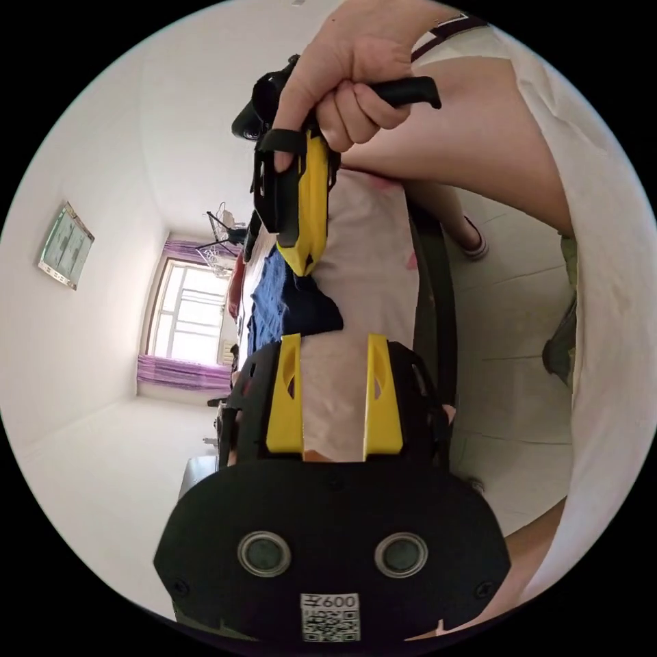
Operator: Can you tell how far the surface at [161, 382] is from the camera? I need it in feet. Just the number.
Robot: 13.3
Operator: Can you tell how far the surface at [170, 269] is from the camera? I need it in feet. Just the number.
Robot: 15.4
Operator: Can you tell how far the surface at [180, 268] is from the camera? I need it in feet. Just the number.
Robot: 16.0
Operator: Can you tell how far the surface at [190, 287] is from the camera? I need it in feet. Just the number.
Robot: 16.6
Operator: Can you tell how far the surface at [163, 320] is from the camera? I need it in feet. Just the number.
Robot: 14.8
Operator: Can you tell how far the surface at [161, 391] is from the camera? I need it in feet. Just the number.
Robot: 13.4
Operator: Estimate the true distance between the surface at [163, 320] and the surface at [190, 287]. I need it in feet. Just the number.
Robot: 4.5
